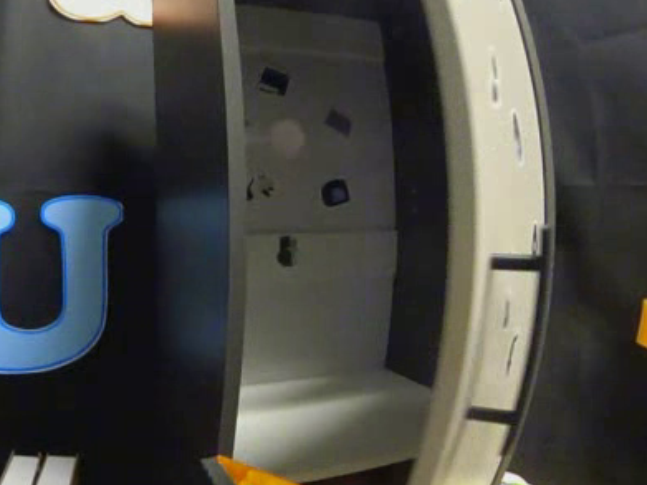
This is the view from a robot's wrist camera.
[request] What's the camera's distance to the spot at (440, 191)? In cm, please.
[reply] 75.8 centimeters from the camera.
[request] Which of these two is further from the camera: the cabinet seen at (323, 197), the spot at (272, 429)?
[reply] Probably the cabinet seen at (323, 197).
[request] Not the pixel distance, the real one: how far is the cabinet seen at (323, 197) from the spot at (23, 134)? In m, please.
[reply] It comes to 0.469 meters.
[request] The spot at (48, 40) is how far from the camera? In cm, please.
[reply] 69.8 centimeters from the camera.
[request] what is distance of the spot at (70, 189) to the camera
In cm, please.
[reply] It's roughly 72.2 centimeters from the lens.
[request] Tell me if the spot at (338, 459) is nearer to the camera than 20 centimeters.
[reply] No
